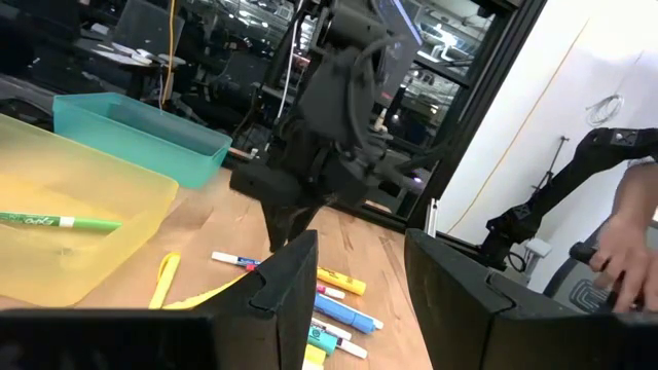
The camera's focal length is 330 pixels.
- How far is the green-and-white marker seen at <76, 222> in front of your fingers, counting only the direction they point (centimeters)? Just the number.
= 22.7
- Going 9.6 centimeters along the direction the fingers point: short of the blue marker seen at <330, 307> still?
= Yes.
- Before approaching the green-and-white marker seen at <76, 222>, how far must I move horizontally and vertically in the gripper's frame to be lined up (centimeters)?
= left 28.9, then down 10.2
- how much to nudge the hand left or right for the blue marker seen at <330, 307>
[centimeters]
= left 1.3
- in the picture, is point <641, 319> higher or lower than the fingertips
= Lower.
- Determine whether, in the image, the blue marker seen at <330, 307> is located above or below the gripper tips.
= Below.
